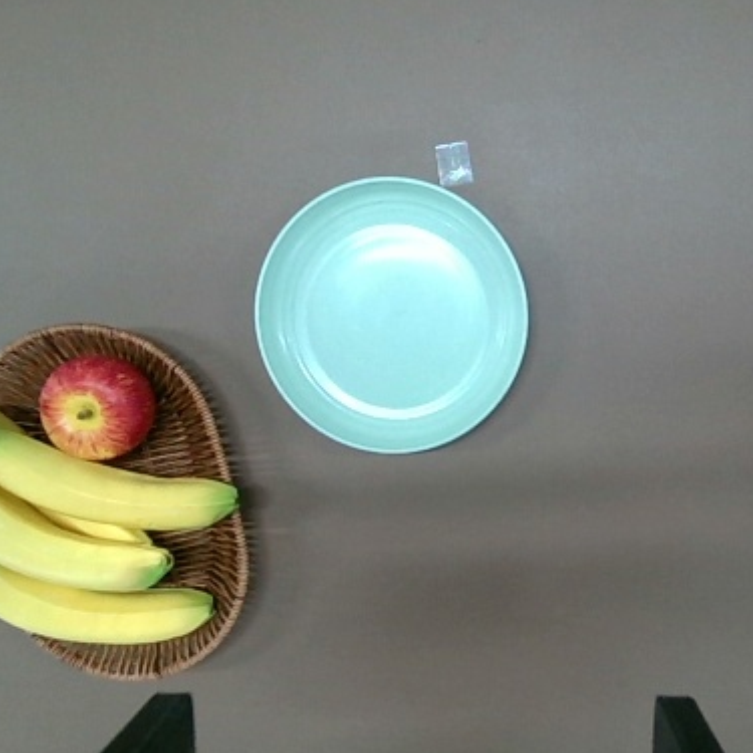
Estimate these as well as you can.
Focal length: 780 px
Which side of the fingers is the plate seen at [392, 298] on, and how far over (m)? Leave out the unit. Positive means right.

-0.05

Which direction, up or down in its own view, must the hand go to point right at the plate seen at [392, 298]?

up

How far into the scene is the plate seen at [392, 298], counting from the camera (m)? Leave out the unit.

0.58

